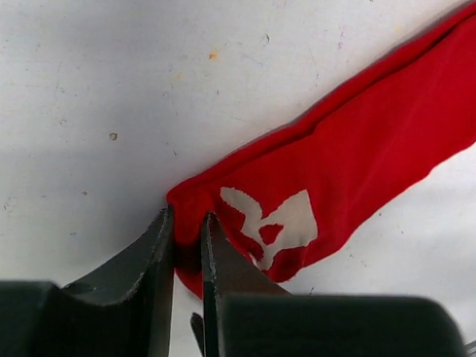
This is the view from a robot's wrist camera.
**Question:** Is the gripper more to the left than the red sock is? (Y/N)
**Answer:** Y

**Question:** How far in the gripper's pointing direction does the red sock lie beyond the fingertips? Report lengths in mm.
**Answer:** 21 millimeters or so.

